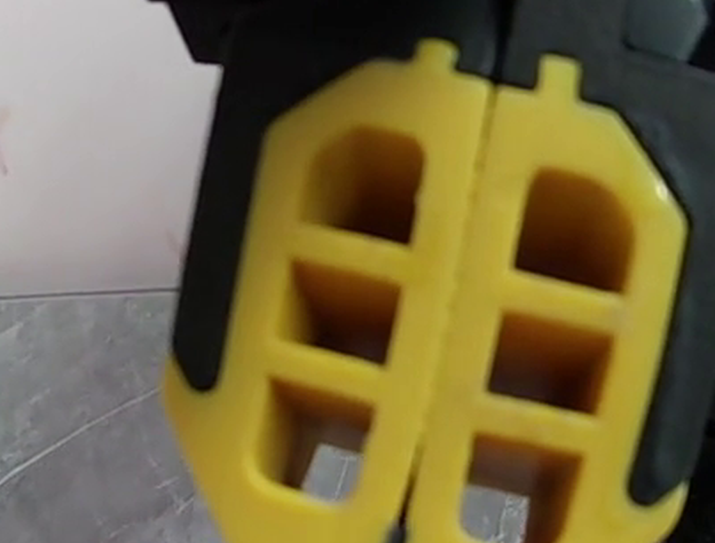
depth of the surface at 16,240 (m): 0.766
d(the surface at 141,228, the surface at 112,87) (m): 0.154
far object the surface at 141,228 vs the surface at 366,176: surface at 141,228
viewer distance to the surface at 451,243 (m): 0.066
